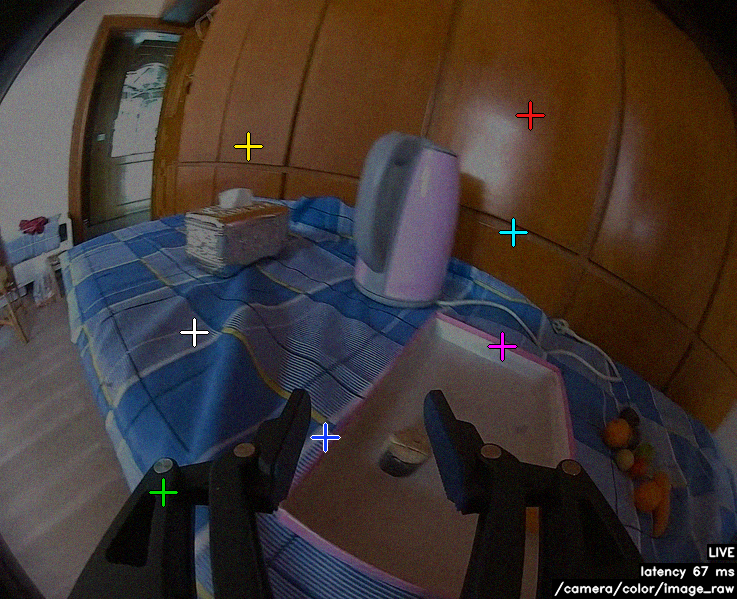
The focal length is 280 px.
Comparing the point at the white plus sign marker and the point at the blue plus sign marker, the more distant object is the point at the white plus sign marker.
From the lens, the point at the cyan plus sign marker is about 0.483 metres away.
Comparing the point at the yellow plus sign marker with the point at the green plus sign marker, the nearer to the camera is the point at the green plus sign marker.
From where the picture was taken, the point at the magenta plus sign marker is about 0.331 metres away.
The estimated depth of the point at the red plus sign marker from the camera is 0.368 metres.
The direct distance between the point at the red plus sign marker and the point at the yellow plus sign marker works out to 0.782 metres.
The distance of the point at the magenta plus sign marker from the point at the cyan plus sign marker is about 0.281 metres.
